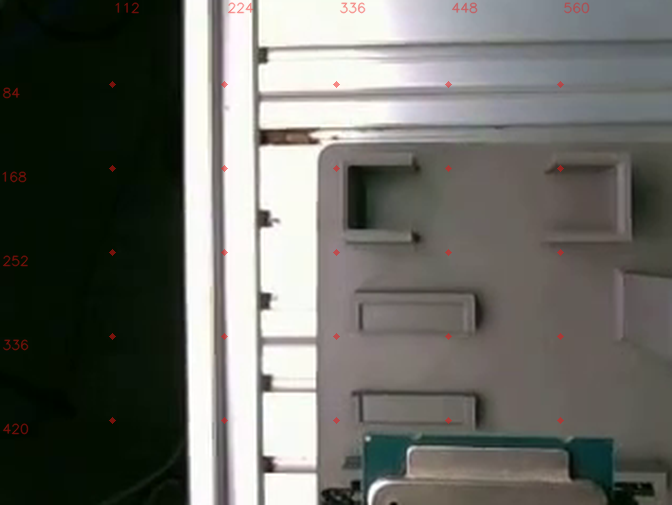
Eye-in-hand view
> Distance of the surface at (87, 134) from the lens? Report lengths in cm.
Around 127.6 centimeters.
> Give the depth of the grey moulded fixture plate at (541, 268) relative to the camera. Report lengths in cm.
I'd say 38.9 centimeters.
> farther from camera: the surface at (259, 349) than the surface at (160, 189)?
No.
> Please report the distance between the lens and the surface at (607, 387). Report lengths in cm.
Its depth is about 38.6 centimeters.
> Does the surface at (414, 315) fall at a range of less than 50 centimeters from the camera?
Yes.
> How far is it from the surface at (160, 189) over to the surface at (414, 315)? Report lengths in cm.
Straight line: 93.6 centimeters.
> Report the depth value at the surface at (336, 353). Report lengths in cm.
I'd say 40.3 centimeters.
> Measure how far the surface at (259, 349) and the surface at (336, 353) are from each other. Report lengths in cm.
Roughly 3.9 centimeters.
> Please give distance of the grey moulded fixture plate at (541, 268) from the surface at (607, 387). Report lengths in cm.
About 6.4 centimeters apart.
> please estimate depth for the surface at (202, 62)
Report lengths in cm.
Approximately 41.6 centimeters.
